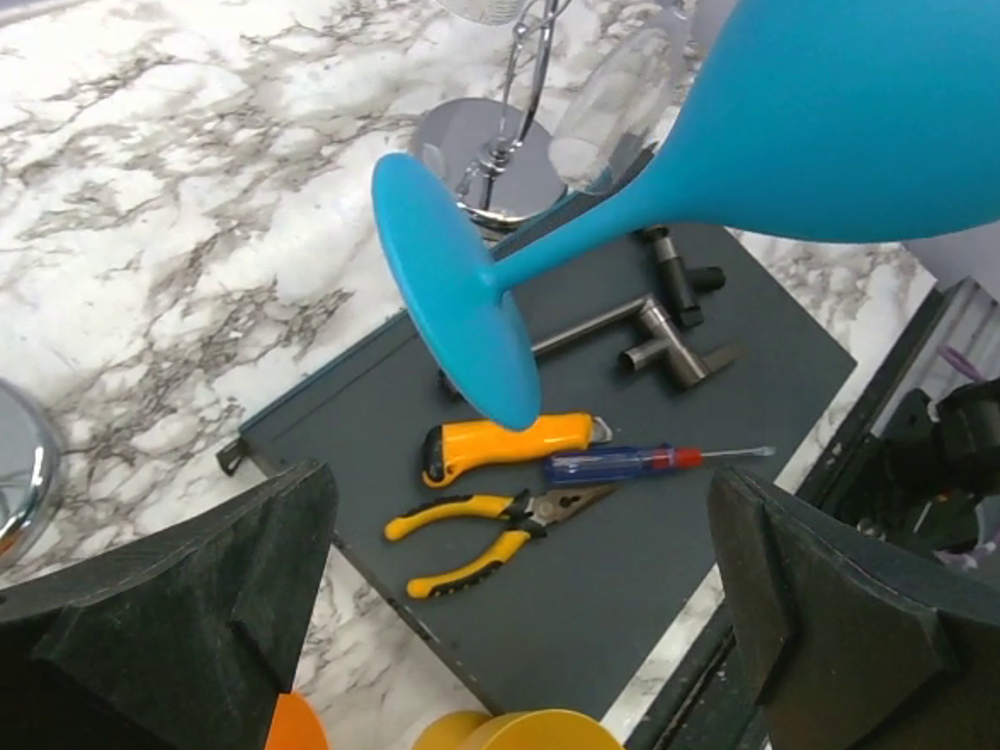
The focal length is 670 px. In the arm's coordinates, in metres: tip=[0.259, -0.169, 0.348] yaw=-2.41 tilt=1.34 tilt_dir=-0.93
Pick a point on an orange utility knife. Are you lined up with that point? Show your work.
Orange utility knife: pixel (460, 446)
Going straight down, the gripper lands at: (369, 636)
Error right in the picture ≈ 0.039 m
Error up in the picture ≈ 0.111 m
Picture right, in the arm's axes = (cos(yaw), sin(yaw)) = (cos(-2.41), sin(-2.41)) = (-0.744, -0.668)
Picture up, in the arm's axes = (-sin(yaw), cos(yaw)) = (0.668, -0.744)
Move = error right * picture right + error up * picture up = 0.039 * (-0.744, -0.668) + 0.111 * (0.668, -0.744) = (0.045, -0.109) m
Goal = tip + move = (0.259, -0.169) + (0.045, -0.109) = (0.304, -0.278) m
Length of the move = sqrt(0.045^2 + (-0.109)^2) = 0.118 m
Lined up (within 0.02 m)? 0.118 >= 0.02, so no
